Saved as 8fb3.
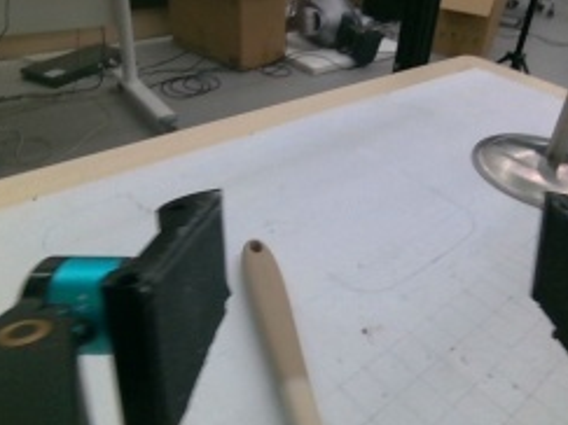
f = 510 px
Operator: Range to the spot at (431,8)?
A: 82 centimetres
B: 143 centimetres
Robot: B: 143 centimetres
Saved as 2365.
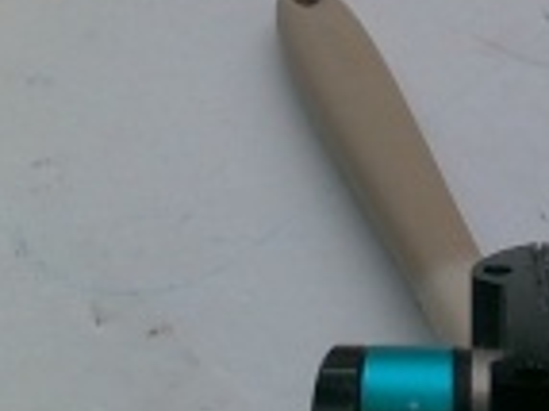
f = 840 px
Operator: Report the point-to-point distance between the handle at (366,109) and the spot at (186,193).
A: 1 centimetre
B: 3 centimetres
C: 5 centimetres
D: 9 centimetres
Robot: C: 5 centimetres
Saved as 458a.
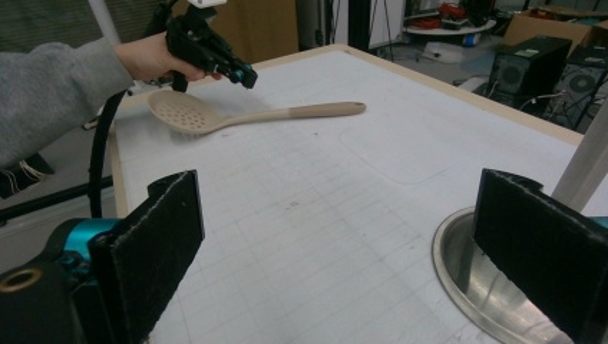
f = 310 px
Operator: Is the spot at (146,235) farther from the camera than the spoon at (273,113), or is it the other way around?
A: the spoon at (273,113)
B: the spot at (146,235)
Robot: A: the spoon at (273,113)
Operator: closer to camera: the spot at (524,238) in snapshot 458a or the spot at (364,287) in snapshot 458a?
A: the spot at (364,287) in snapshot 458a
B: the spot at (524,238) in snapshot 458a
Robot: B: the spot at (524,238) in snapshot 458a
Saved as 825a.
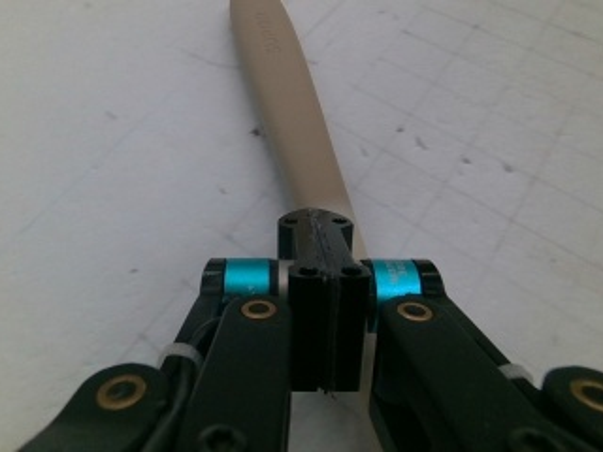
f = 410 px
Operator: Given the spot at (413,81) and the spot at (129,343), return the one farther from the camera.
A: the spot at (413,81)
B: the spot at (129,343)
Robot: A: the spot at (413,81)
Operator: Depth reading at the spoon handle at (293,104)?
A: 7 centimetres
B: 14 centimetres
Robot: B: 14 centimetres
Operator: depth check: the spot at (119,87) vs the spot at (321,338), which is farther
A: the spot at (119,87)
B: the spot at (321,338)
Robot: A: the spot at (119,87)
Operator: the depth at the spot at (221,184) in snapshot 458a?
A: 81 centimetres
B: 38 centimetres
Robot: B: 38 centimetres
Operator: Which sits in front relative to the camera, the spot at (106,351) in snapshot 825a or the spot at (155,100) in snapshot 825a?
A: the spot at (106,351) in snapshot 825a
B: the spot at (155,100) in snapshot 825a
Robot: A: the spot at (106,351) in snapshot 825a
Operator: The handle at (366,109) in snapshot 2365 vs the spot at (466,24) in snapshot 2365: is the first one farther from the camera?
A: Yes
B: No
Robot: B: No
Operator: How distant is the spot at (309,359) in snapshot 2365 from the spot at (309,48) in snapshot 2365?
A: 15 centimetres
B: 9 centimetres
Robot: B: 9 centimetres
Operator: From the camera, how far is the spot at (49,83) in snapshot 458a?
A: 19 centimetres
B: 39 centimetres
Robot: B: 39 centimetres
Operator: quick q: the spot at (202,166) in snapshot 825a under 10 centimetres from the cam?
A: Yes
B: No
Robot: B: No
